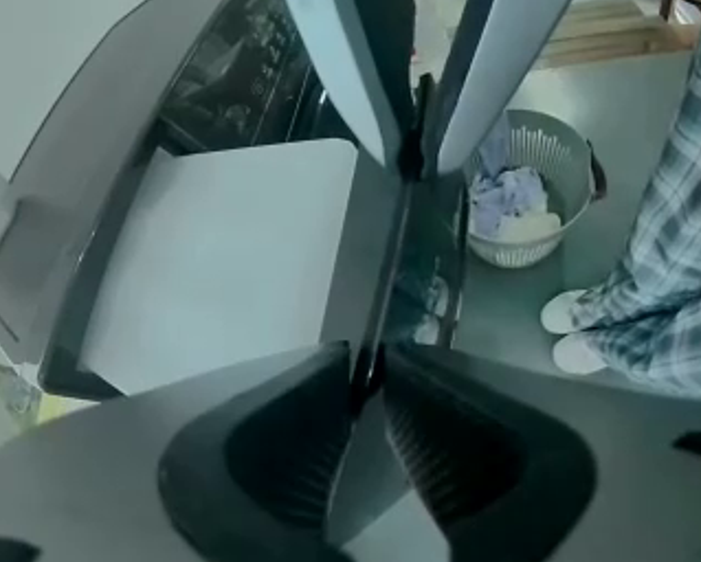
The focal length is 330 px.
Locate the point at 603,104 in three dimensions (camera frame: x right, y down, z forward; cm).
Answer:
(88.8, -55.4, 85.5)

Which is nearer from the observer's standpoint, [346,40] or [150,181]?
[346,40]

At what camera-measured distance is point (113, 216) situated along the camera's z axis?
0.20 m

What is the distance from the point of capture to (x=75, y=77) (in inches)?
17.76

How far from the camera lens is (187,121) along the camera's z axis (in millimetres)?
227

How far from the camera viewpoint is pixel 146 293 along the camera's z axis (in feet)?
0.66

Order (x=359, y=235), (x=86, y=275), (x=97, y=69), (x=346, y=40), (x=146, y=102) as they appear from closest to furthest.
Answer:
(x=346, y=40) → (x=359, y=235) → (x=86, y=275) → (x=146, y=102) → (x=97, y=69)

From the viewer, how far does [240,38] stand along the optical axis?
0.25m

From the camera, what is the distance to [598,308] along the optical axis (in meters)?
0.63

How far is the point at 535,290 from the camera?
0.82 meters

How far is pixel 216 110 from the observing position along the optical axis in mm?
247

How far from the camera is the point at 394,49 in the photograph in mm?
103

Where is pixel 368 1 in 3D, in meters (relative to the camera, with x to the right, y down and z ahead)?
(0.006, -0.097, 0.088)

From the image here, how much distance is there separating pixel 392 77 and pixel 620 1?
1838 mm

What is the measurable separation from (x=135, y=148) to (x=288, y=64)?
0.657 ft

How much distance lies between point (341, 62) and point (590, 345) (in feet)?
2.69

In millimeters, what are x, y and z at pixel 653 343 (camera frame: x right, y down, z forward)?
(472, 132, 432)

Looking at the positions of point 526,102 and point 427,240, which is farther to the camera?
point 526,102

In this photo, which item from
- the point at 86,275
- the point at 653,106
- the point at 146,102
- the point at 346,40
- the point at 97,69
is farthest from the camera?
the point at 653,106

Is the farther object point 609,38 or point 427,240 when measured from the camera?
point 609,38

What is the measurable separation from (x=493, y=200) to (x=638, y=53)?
971 millimetres

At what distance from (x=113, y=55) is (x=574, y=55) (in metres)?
1.47

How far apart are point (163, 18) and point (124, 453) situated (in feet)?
1.58
